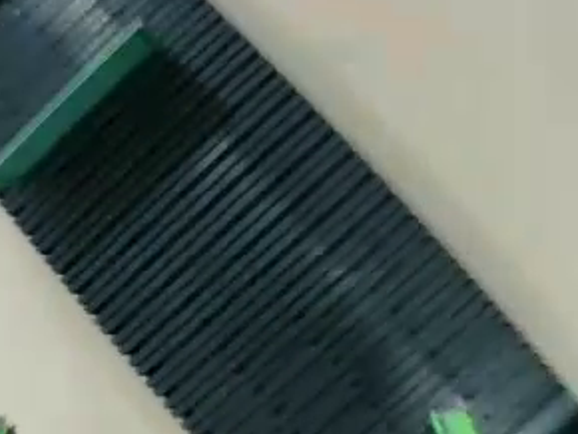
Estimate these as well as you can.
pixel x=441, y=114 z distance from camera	417 millimetres.
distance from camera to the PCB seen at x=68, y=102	367 millimetres.
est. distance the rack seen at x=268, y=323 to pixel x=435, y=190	123 millimetres.
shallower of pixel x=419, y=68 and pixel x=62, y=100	Pixel x=62, y=100.
